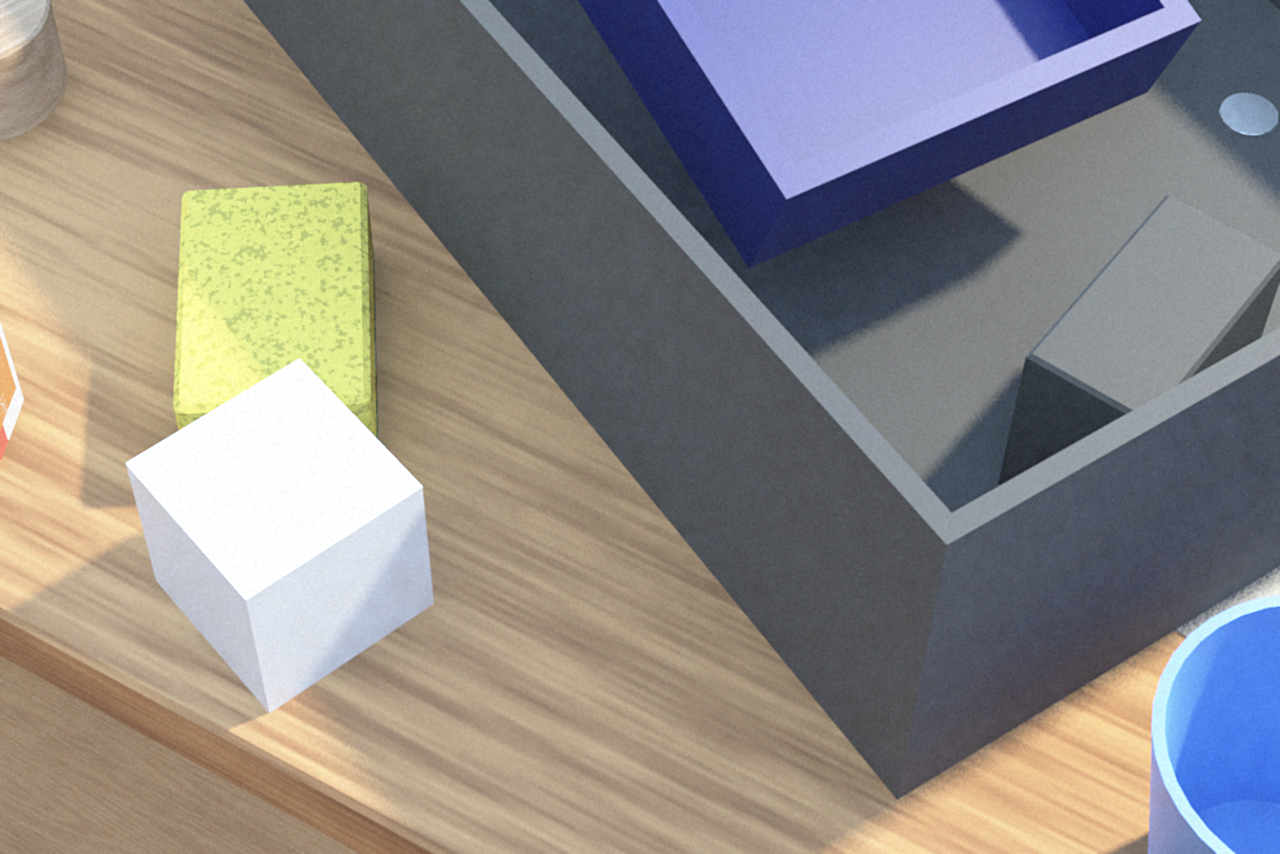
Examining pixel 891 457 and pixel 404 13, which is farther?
pixel 404 13

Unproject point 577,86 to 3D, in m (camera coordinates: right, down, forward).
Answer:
(-0.021, -0.113, 0.816)

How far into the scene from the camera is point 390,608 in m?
0.681

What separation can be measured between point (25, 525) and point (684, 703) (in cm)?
19.8

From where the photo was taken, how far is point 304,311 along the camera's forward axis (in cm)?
71.7

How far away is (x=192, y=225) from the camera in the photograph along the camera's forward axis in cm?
73.6

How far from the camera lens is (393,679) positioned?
0.680 meters

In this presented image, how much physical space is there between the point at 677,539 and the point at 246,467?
130 mm

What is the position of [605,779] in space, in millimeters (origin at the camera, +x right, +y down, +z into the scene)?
(-9, 95, 662)

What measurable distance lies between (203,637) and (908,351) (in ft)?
0.747

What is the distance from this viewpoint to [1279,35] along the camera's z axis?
0.835m

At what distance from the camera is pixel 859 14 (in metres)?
0.730

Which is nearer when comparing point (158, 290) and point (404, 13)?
point (404, 13)

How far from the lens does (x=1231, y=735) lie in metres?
0.635

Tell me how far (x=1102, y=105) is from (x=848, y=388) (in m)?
0.113

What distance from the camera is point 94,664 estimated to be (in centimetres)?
68.3
